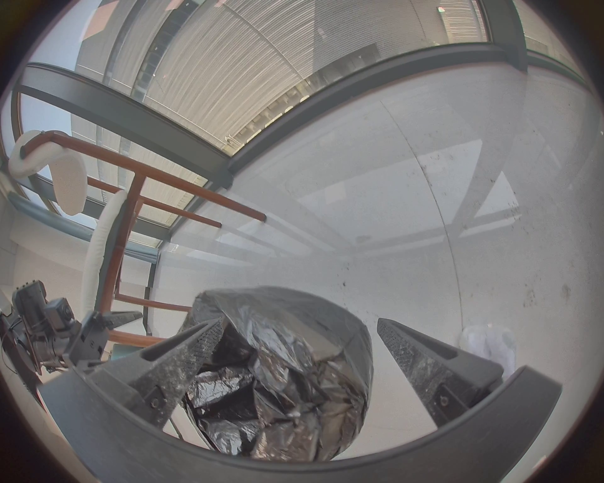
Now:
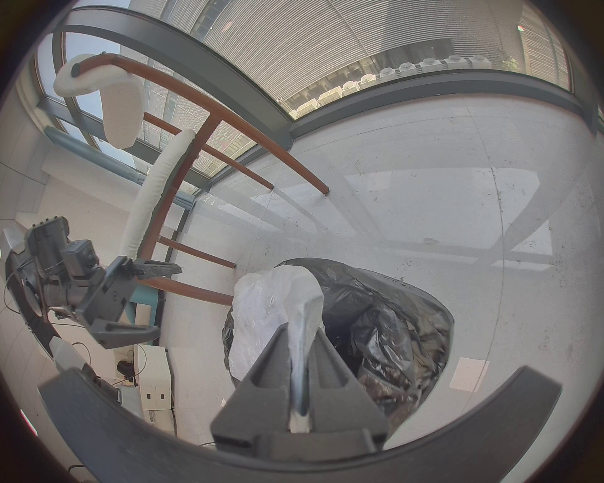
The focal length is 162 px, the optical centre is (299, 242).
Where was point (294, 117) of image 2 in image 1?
[231, 153]
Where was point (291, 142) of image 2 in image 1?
[231, 178]
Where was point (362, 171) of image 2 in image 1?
[291, 191]
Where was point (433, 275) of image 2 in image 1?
[375, 272]
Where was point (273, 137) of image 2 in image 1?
[212, 178]
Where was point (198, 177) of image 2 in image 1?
[157, 229]
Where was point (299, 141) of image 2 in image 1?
[239, 175]
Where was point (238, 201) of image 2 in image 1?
[195, 245]
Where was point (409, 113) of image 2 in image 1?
[325, 124]
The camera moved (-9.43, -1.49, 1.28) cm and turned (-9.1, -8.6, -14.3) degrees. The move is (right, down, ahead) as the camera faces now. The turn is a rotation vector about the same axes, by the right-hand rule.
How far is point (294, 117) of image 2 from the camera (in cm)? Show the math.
In image 1: (231, 153)
Lens distortion: too large to triangulate
Estimated depth: about 70.7 cm
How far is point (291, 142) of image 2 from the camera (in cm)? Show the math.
In image 1: (231, 178)
Lens distortion: too large to triangulate
Estimated depth: about 73.1 cm
